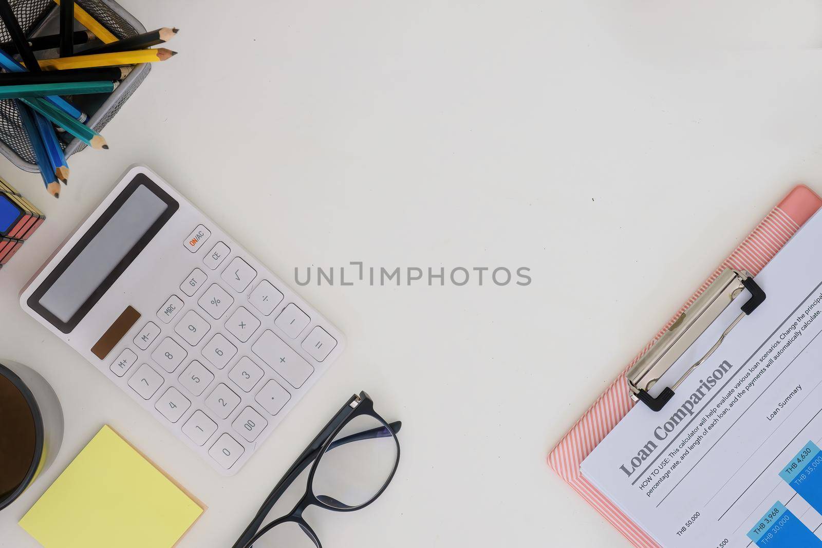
The yellow pencil near [107, 59] is roughly 6 mm across.
Comparing the black pencil near [134, 42] and the white calculator near [183, 320], the more distant object is the white calculator.
The white calculator near [183, 320] has a width of 119 mm.
The overall length of the clipboard metal clip near [690, 334] works out to 105 mm.
